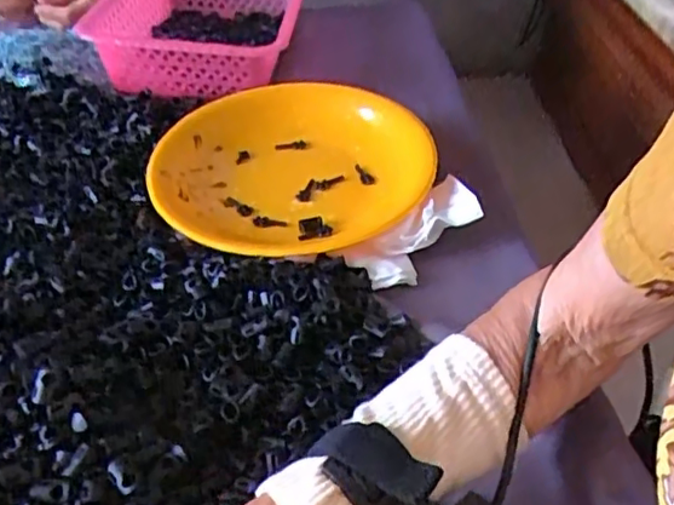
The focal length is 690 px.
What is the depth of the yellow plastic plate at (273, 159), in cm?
60.6
